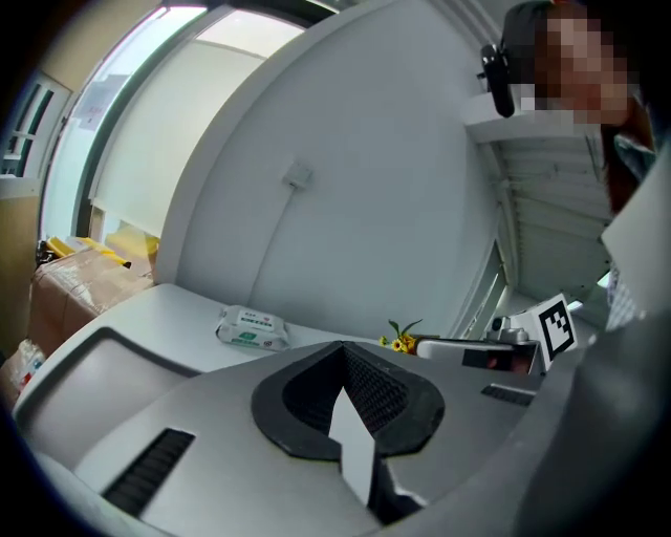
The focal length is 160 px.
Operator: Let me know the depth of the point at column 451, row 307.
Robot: I'd estimate 128.6 cm.
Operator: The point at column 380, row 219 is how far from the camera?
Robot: That's 69.0 cm.
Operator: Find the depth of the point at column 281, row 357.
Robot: The camera is 8.2 cm from the point at column 281, row 357.
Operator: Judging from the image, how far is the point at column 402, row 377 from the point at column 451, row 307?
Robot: My estimate is 163.8 cm.
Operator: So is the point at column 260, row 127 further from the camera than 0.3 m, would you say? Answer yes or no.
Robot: Yes
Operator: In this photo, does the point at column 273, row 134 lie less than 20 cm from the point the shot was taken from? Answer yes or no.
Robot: No
